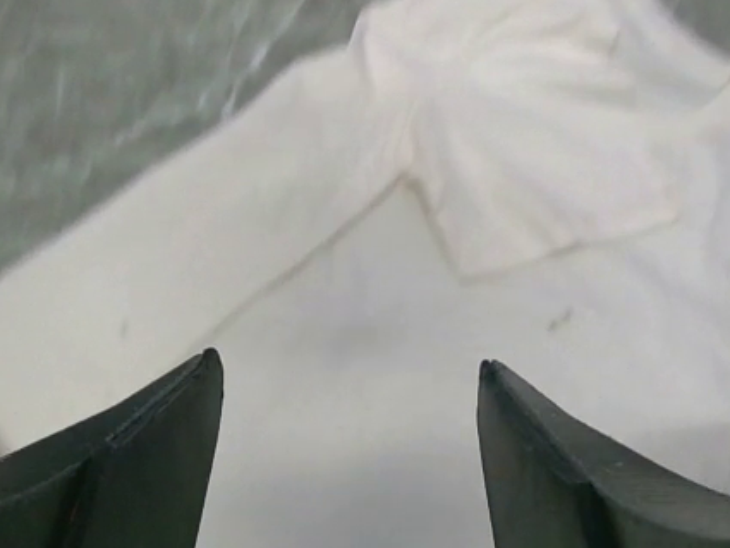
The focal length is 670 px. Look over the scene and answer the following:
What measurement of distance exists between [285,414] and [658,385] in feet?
0.78

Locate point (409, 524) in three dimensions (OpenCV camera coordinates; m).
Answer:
(0.025, 0.140, 0.371)

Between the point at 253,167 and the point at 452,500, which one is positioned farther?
the point at 253,167

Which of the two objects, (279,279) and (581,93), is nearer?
(279,279)

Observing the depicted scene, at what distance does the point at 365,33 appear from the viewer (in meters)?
0.45

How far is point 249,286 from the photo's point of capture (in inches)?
15.23

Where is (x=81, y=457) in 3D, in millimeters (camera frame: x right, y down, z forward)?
(-37, 24, 87)

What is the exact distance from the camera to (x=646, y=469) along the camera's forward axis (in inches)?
3.39

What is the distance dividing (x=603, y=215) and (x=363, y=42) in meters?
0.20

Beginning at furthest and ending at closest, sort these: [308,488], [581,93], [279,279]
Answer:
[581,93] > [279,279] > [308,488]

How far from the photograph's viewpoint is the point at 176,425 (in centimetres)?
11.5

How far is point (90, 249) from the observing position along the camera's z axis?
0.37 meters

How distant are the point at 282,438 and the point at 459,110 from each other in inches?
9.41

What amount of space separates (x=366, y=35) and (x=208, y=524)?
31.5cm

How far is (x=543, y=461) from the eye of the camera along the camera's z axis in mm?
92

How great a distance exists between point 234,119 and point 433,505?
0.841 feet

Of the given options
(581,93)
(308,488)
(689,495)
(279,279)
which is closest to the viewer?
(689,495)

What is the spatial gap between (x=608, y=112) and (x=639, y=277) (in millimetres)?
120

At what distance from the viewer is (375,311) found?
398mm

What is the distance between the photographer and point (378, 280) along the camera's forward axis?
404 mm

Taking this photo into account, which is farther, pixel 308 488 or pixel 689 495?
pixel 308 488

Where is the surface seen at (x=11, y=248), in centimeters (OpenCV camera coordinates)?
(-19.1, -1.4, 36.4)

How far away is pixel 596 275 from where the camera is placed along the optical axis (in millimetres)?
436
